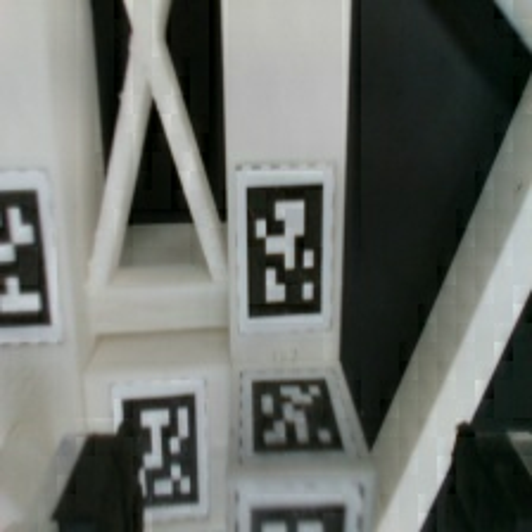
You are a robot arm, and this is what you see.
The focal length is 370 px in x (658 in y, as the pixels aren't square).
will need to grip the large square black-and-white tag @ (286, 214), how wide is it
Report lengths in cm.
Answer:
2.4
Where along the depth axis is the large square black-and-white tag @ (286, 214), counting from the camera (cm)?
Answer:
9.7
